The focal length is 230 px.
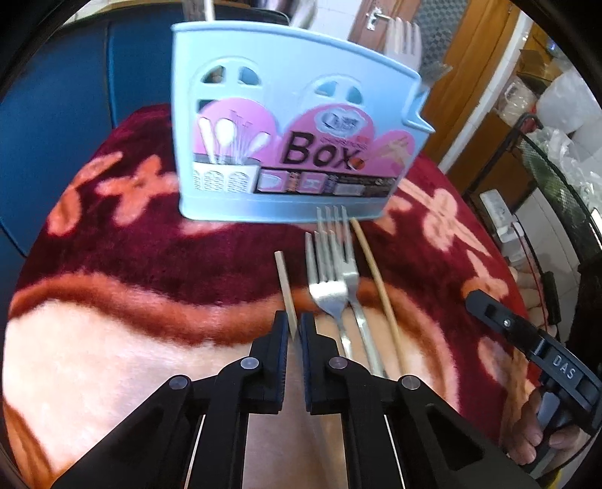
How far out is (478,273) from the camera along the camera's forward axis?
0.203m

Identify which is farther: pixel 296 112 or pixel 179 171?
pixel 179 171

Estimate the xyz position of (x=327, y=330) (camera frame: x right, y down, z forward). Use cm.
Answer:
(1.9, 4.3, 13.3)

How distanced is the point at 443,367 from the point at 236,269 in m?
0.165

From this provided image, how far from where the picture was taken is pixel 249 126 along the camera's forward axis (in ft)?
0.377

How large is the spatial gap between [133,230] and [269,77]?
14.0 cm

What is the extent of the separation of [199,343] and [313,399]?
74 mm

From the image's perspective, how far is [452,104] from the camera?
3.089ft

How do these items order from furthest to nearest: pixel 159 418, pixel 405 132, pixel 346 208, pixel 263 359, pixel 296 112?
pixel 346 208 > pixel 405 132 > pixel 296 112 > pixel 263 359 > pixel 159 418

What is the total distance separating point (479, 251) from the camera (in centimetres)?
23.6

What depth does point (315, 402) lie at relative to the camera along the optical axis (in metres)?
0.064

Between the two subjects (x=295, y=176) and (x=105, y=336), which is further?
(x=295, y=176)

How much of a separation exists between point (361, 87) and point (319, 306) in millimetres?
135

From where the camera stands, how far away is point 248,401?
2.56 inches

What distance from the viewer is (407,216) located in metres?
0.235

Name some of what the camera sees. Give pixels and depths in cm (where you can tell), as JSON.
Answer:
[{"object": "red flowered blanket", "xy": [151, 263], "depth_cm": 13.0}, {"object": "light blue utensil box", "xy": [286, 128], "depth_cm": 11.9}, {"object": "black wire rack", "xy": [557, 181]}, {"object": "wooden chopstick", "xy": [384, 297], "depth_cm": 15.1}]

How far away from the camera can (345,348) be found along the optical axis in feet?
0.419

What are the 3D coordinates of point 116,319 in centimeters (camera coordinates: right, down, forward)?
(-10.3, 3.6, 10.1)
